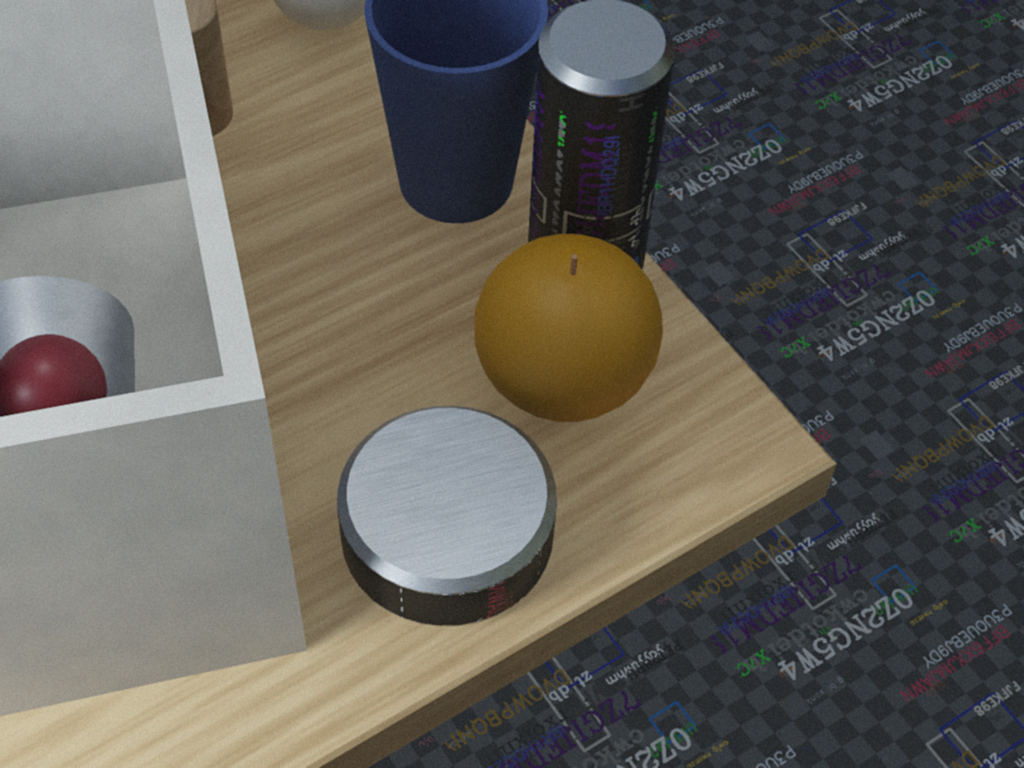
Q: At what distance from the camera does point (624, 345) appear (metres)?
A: Point (624, 345) is at a depth of 0.65 meters.
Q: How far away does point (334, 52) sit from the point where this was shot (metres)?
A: The depth of point (334, 52) is 0.82 meters.
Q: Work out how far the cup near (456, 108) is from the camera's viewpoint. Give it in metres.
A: The cup near (456, 108) is at a depth of 0.69 meters.
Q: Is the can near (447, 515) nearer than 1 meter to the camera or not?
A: yes
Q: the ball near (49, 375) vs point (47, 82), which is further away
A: Measured from the camera, the farther of the ball near (49, 375) and point (47, 82) is point (47, 82).
